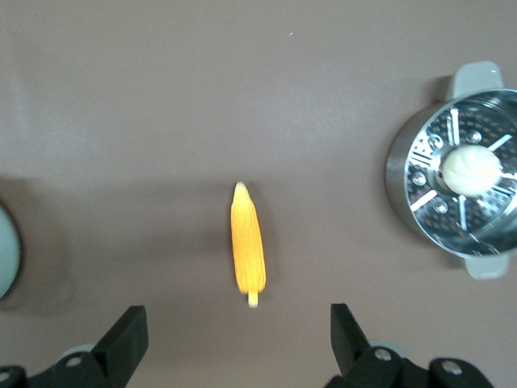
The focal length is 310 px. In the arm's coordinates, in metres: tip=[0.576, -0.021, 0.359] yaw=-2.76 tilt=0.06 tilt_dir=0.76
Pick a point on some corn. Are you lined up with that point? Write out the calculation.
Corn: at (248, 250)
Going straight down, the gripper lands at: (264, 200)
Gap right in the image ≈ -0.024 m
Gap up in the image ≈ -0.072 m
Image right, in the arm's axes = (cos(yaw), sin(yaw)) = (cos(-2.76), sin(-2.76)) = (-0.928, -0.372)
Image up, in the arm's axes = (-sin(yaw), cos(yaw)) = (0.372, -0.928)
Move = gap right × image right + gap up × image up = -0.024 × (-0.928, -0.372) + (-0.072) × (0.372, -0.928) = (-0.005, 0.076) m
Goal = tip + move = (0.576, -0.021) + (-0.005, 0.076) = (0.571, 0.055) m
Distance to move = √((-0.005)² + 0.076²) = 0.076 m
Lined up (within 0.02 m)? 0.076 ≥ 0.02, so no
